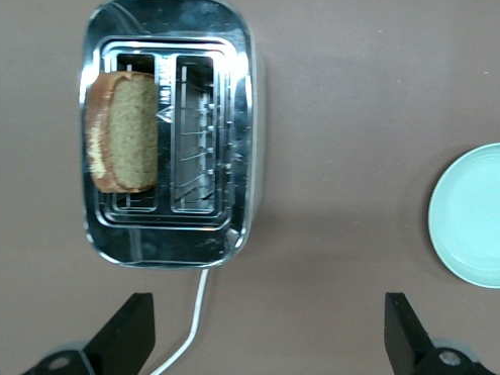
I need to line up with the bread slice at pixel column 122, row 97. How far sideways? That's 13.1 cm left.
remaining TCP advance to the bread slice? 16.4 cm along the approach axis.
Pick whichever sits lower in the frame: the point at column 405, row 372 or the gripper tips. The point at column 405, row 372 is lower in the frame.
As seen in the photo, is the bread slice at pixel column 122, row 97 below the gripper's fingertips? No.
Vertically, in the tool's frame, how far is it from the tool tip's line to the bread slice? Approximately 9.4 cm up.
